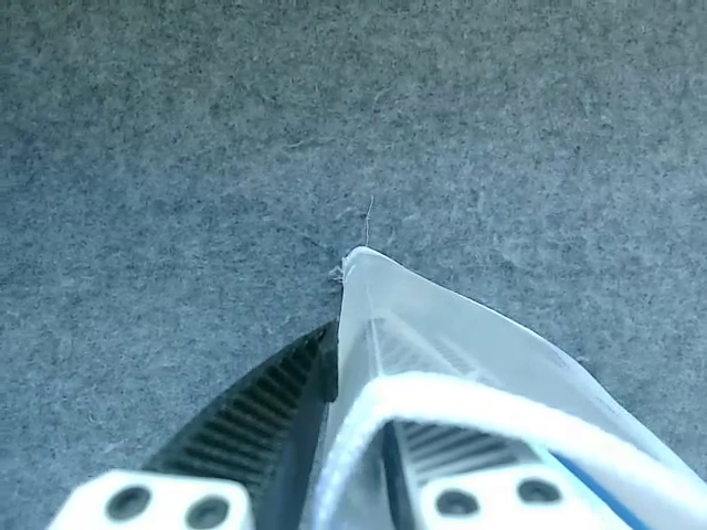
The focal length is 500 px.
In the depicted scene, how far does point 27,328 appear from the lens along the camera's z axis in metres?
0.275

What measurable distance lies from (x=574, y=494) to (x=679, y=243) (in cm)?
25.8

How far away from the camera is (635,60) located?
0.278m

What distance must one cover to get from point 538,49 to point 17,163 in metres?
0.294

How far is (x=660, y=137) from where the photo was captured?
0.278 m

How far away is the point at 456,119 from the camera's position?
277 millimetres

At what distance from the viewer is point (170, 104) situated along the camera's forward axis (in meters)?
0.275

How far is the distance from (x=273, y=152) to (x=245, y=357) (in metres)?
0.114

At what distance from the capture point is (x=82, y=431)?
0.275 meters

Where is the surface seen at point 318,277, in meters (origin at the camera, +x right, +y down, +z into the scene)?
(-0.021, 0.007, 0.274)

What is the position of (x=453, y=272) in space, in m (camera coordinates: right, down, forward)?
(0.054, 0.004, 0.275)

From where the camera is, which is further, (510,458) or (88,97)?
(88,97)

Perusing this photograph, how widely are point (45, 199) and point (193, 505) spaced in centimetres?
26.0

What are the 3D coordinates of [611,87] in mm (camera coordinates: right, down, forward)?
(142, -98, 278)

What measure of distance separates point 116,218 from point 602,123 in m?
0.273

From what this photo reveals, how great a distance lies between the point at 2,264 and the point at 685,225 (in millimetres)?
378

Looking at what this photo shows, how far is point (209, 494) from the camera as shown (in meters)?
0.073

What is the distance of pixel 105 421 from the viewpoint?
275 mm

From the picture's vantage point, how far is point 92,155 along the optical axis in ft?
0.900

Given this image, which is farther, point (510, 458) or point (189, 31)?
point (189, 31)
